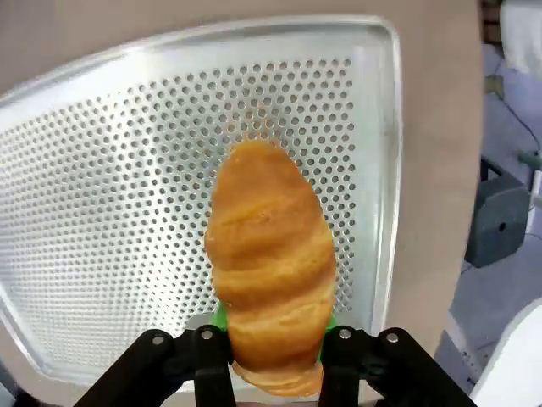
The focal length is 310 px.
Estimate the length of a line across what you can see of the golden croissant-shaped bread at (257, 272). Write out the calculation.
True span ≈ 4.4 cm
Edge pixels: (213, 282), (333, 256)
Apparent span = sqrt((333 - 213)^2 + (282 - 256)^2) = 123 px
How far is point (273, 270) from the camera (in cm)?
9.8
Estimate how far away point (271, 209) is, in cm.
9.8
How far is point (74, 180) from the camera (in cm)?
19.5
